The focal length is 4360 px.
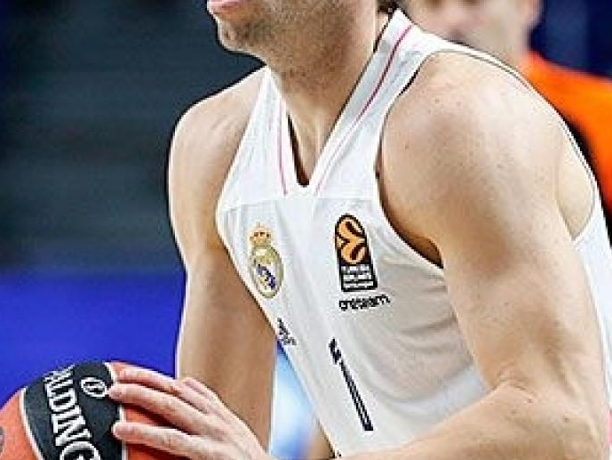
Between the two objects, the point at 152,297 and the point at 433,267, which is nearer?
the point at 433,267

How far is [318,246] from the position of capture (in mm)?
5240

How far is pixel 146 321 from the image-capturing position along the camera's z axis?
16.5 m

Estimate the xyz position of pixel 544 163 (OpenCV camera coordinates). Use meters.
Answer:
(0.27, -0.08, 4.96)

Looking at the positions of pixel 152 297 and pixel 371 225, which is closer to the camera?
pixel 371 225

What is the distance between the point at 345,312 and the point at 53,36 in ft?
67.5

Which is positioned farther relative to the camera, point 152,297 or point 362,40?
point 152,297

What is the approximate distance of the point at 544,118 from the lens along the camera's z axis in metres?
5.09

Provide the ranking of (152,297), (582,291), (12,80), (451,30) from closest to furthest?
(582,291)
(451,30)
(152,297)
(12,80)

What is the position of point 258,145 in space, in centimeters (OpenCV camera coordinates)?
(-6, -11, 559)

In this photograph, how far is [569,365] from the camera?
480cm

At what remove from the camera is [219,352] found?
19.7 ft

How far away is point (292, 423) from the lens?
15.4m

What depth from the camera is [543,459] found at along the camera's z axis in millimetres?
4768

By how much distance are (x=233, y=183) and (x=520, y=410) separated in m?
0.97

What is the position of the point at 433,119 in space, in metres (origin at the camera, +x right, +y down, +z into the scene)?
(0.15, -0.13, 5.01)

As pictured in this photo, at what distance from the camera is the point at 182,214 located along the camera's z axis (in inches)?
235

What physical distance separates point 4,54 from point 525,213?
2066cm

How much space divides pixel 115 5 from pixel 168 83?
1109 mm

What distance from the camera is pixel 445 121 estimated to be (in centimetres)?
499

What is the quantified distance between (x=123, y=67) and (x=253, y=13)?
66.4 ft

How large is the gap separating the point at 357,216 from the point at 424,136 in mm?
175

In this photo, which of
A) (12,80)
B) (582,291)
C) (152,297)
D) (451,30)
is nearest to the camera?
(582,291)
